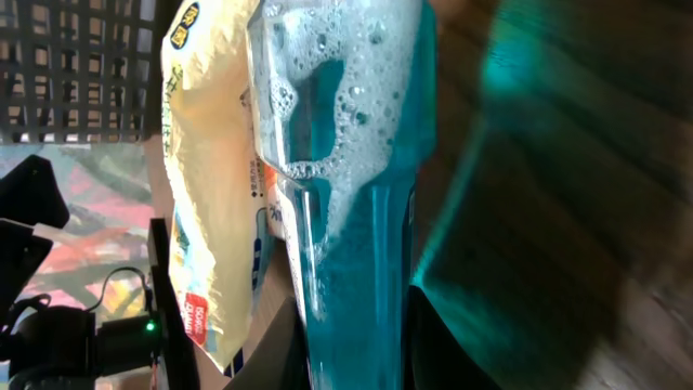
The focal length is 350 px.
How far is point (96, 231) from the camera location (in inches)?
37.39

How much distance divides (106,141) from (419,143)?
51.1 cm

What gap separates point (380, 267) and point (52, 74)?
1.527ft

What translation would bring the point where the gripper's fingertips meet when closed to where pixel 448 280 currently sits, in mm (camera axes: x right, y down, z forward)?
(36, -5, 26)

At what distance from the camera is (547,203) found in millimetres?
95

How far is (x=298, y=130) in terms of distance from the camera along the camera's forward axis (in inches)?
2.41

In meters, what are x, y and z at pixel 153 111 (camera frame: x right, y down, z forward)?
(-0.249, -0.108, 0.458)

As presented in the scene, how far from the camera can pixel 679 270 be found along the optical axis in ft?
0.242

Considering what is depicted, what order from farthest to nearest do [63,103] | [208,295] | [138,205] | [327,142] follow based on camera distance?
[138,205], [63,103], [208,295], [327,142]

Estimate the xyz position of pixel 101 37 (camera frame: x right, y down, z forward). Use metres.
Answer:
(-0.261, -0.168, 0.375)

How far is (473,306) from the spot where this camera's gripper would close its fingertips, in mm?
46

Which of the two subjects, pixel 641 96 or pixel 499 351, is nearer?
pixel 641 96

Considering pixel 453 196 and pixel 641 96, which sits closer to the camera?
pixel 641 96

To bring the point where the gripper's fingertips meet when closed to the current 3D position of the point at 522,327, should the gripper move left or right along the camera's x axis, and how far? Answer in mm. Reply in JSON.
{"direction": "right", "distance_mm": 52}

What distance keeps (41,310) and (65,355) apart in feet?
0.197

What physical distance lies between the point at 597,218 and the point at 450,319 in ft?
0.185

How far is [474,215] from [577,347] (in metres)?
0.044

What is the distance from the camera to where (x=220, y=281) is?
148 mm

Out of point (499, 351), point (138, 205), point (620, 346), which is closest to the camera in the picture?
point (620, 346)

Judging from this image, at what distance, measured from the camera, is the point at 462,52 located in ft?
0.385

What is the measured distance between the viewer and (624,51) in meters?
0.082

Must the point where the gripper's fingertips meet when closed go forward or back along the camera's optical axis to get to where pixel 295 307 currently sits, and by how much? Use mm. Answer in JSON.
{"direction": "back", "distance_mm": 21}

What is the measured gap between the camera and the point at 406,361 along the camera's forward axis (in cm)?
6.1

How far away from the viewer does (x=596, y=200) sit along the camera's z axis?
0.282 ft

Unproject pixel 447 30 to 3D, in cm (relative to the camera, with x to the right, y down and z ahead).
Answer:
(3.7, -5.7, 12.2)

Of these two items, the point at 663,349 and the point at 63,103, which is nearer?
the point at 663,349
